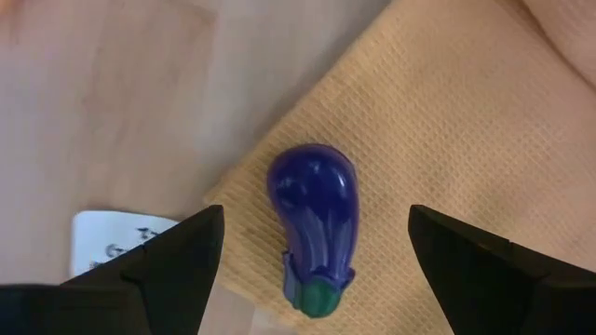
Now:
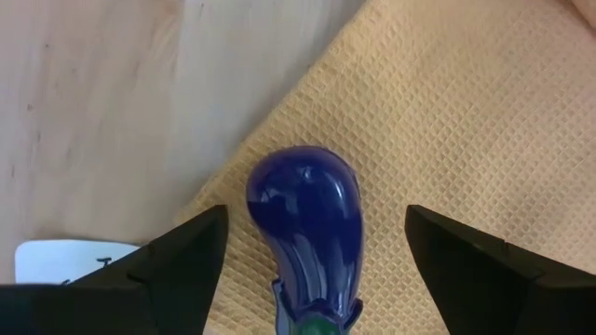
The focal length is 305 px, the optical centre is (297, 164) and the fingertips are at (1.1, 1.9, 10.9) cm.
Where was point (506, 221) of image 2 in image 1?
[477, 212]
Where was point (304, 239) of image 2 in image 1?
[311, 220]
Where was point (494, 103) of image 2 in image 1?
[473, 114]
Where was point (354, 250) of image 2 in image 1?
[351, 231]
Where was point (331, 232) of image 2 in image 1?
[334, 215]
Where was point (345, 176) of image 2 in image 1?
[347, 170]
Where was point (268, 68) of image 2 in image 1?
[287, 70]
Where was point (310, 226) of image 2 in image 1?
[317, 209]
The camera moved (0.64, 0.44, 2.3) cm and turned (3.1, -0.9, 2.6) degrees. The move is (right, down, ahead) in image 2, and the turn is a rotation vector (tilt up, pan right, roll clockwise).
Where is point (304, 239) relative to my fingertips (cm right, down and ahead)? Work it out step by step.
Match in image 1: (311, 220)
Lens distortion: small
Without the rotation = (311, 220) rotated by (-3.1, 0.9, -2.6) degrees = (319, 236)
Disparity in x = 319 - 304 = 15 px
Pixels from centre = 319 - 297 = 22 px
Depth = (focal length * move right - pixels from centre * move ahead) / disparity = (305 * 0.64 - 22 * 2.3) / 15 = (195.2 - 50.6) / 15 = 144.6 / 15 = 9.6 cm
Right of the camera = (x - centre x) * depth / focal length = (304 - 297) * 9.6 / 305 = 0.2 cm
Down from the camera = (y - centre y) * depth / focal length = (239 - 164) * 9.6 / 305 = 2.4 cm
Offset = (right, down, depth) - fingertips = (0.2, 2.4, 9.6) - (1.1, 1.9, 10.9) = (-0.9, 0.5, -1.3) cm
Between the fingers? yes
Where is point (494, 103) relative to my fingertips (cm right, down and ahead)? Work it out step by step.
Match in image 1: (473, 114)
Lens distortion: small
Without the rotation = (473, 114) rotated by (-3.1, 0.9, -2.6) degrees = (476, 122)
Disparity in y = 122 - 103 = 19 px
Pixels from centre = 122 - 164 = -42 px
Depth = (focal length * move down - pixels from centre * move ahead) / disparity = (305 * 0.44 - (-42) * 2.3) / 19 = (134.2 - (-96.6)) / 19 = 230.8 / 19 = 12.1 cm
Right of the camera = (x - centre x) * depth / focal length = (494 - 297) * 12.1 / 305 = 7.8 cm
Down from the camera = (y - centre y) * depth / focal length = (103 - 164) * 12.1 / 305 = -2.4 cm
Offset = (right, down, depth) - fingertips = (7.8, -2.4, 12.1) - (1.1, 1.9, 10.9) = (6.7, -4.3, 1.2) cm
Between the fingers? no
